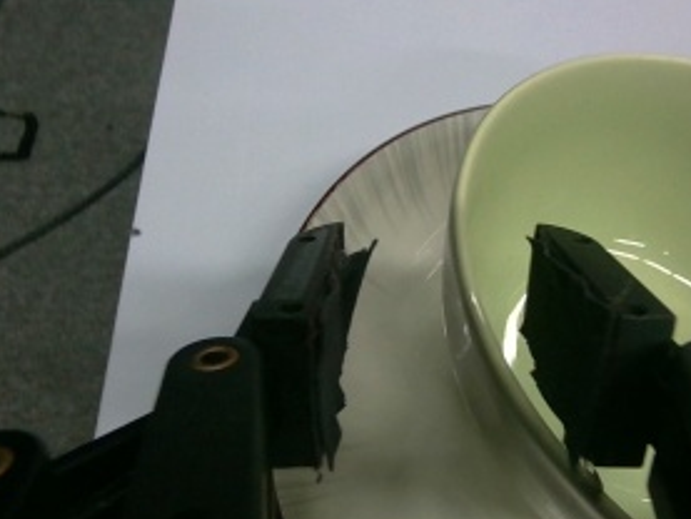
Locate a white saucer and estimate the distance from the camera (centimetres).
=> (x=385, y=215), 16.4 cm
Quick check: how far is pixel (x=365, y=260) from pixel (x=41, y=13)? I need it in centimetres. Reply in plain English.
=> The direct distance between pixel (x=365, y=260) and pixel (x=41, y=13) works out to 133.4 cm.
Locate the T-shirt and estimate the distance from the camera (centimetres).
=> I'd need a view that shows the T-shirt, and this one doesn't.
